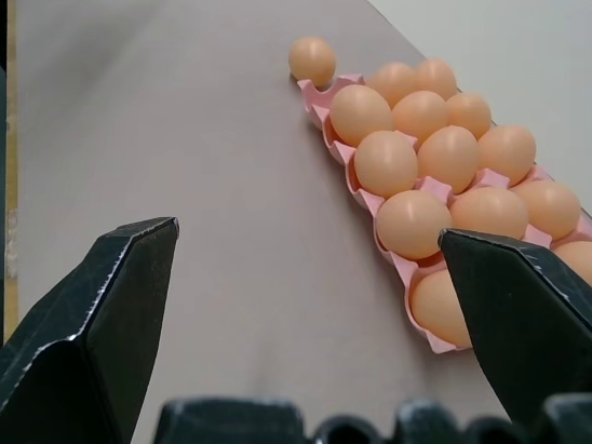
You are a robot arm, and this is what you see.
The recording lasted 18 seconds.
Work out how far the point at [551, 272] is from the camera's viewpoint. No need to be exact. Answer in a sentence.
It's roughly 70 mm from the lens.

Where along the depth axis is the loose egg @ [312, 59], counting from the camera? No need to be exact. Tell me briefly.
359 mm or so.

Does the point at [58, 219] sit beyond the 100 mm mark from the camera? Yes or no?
Yes

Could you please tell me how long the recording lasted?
The recording lasted 18 seconds.

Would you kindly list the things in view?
In view are many eggs, a pink egg carton, a pale tabletop and two dark gripper fingers.

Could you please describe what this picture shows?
A dark two-fingered gripper is held over a pale surface, with a pink carton of light brown eggs on the right and one egg just beyond its far corner.

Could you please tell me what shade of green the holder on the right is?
It's pink, not green.

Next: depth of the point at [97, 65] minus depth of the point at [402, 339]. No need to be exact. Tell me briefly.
135 mm.

